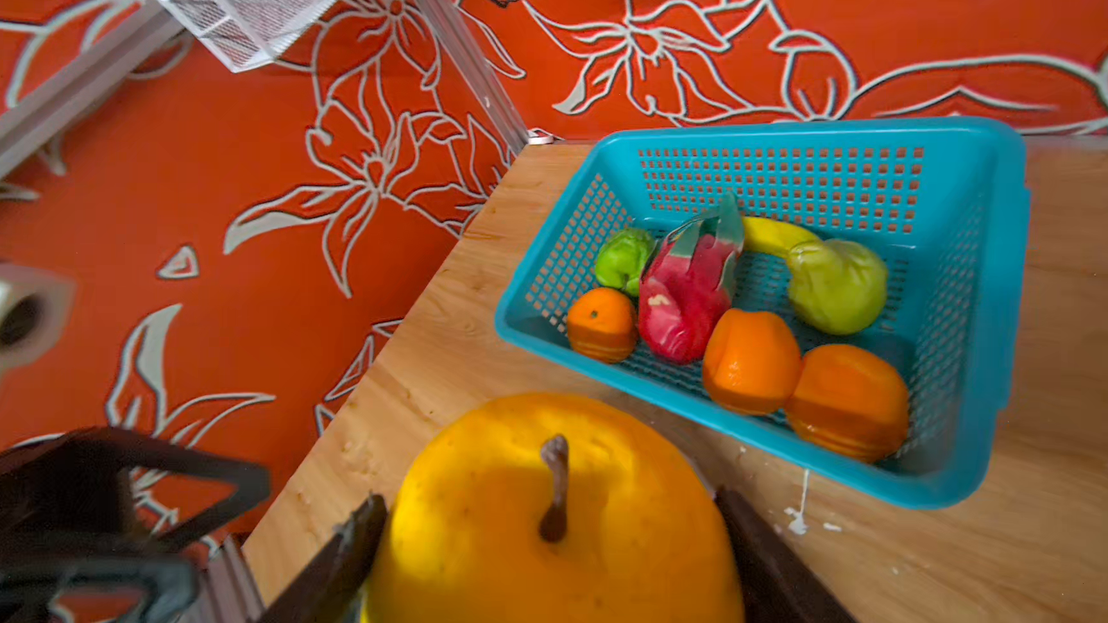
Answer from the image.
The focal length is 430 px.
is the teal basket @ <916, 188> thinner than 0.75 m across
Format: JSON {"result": true}
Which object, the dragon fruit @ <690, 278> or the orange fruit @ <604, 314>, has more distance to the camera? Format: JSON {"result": "orange fruit"}
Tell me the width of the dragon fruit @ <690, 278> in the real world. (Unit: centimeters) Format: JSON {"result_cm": 7.2}
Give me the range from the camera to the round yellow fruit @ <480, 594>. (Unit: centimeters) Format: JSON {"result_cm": 6.6}
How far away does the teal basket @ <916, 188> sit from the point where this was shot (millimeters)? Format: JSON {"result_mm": 346}
